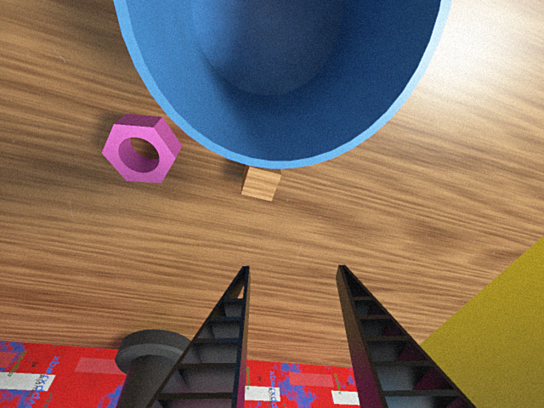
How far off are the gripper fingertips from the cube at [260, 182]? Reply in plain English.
7.7cm in a straight line.

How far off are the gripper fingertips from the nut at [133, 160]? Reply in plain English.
13.3cm in a straight line.

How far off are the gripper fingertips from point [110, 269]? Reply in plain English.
20.9cm in a straight line.

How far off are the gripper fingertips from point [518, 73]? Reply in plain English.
19.7cm in a straight line.

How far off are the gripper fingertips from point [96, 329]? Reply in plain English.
30.1cm in a straight line.

